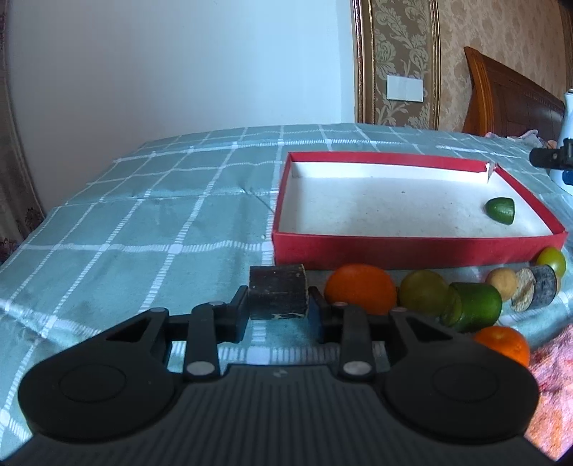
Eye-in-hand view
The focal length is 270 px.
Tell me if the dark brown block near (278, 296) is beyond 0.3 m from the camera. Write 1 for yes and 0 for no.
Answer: 0
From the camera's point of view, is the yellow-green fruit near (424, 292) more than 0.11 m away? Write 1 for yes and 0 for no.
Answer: 1
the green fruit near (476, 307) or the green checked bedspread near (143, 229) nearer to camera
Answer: green fruit
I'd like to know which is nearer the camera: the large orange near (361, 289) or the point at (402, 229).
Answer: large orange near (361, 289)
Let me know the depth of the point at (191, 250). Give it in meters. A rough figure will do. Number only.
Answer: 0.23
